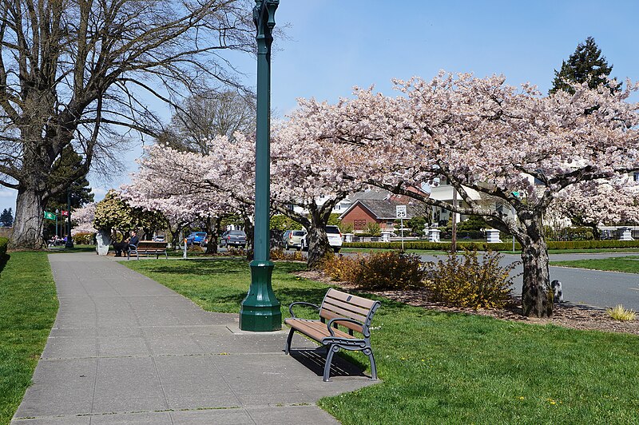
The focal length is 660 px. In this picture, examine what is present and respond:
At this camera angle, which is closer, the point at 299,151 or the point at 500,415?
the point at 500,415

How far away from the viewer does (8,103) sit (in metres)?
34.4

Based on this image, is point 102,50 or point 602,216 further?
point 602,216

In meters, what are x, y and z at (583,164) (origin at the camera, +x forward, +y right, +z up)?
(11.52, 4.58, 0.84)

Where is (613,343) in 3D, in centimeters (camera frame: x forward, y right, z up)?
(902, 400, -178)

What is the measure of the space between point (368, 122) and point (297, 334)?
5.25m

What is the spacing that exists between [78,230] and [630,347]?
238ft

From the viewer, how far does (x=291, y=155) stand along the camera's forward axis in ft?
62.2

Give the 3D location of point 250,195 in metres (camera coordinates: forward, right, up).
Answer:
(23.06, -2.40, 0.60)

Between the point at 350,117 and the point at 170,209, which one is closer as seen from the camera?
the point at 350,117

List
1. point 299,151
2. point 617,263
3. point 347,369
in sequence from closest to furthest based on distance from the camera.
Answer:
point 347,369
point 299,151
point 617,263

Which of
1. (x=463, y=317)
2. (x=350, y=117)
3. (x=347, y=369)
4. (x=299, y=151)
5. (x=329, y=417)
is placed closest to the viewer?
(x=329, y=417)

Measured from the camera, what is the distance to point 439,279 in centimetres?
1402

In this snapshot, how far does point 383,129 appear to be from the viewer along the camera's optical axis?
12953mm

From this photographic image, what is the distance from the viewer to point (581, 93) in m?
11.8

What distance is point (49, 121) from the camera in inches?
1273

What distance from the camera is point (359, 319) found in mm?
7180

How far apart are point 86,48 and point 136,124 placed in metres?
5.32

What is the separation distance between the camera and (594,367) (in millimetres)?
7309

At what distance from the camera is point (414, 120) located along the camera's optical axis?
41.8ft

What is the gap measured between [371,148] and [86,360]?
24.6 feet

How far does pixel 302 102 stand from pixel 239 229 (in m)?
50.4

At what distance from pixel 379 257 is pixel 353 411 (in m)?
12.4
